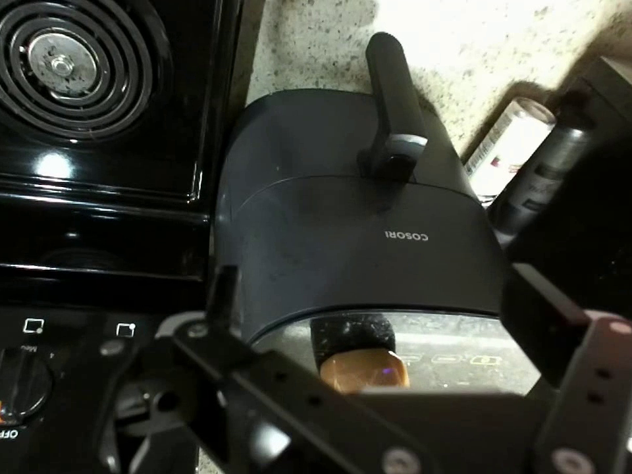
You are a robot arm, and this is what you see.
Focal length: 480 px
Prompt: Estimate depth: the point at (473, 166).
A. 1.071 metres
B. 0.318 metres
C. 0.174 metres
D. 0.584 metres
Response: D

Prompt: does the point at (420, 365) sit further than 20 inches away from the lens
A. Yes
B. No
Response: B

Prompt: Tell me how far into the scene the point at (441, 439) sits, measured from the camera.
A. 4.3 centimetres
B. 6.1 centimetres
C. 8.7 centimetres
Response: C

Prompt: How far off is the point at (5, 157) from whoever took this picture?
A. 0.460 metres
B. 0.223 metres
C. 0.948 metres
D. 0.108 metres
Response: A

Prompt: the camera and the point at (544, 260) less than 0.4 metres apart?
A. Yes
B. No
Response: B

